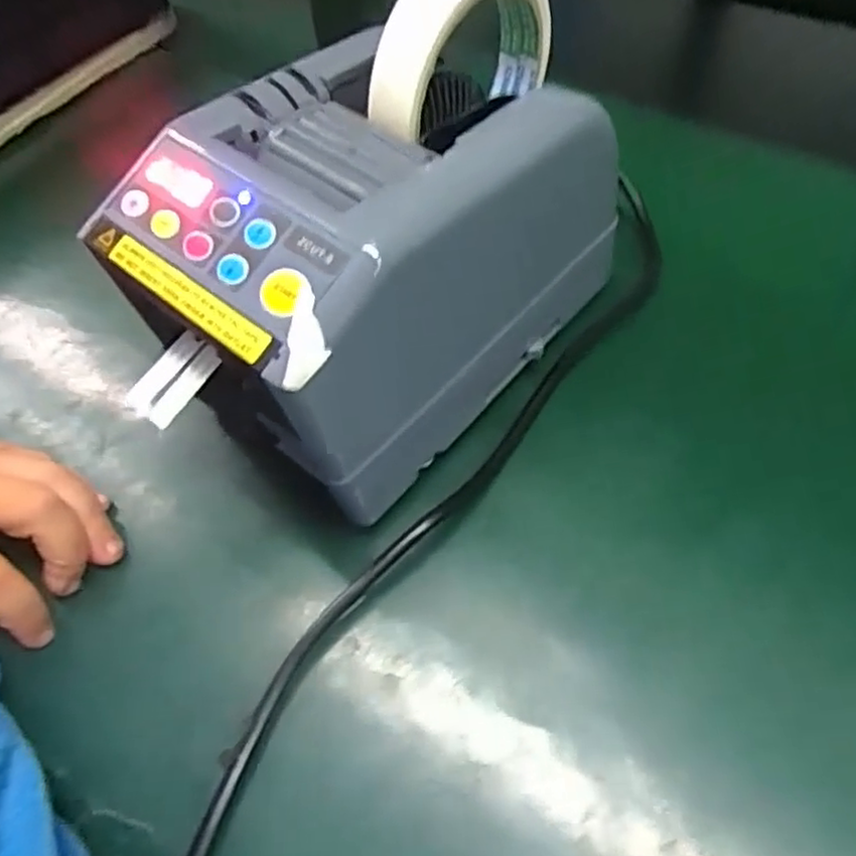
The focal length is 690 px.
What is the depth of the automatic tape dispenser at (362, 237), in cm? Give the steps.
Opposite edges: (599, 104), (277, 447)
Real size: about 20.4 cm
Size in pixels = sqrt((599 - 277)^2 + (447 - 104)^2) = 470 px
Depth = focal length * real size / size in pixels = 690 * 20.4 / 470 = 29.9 cm
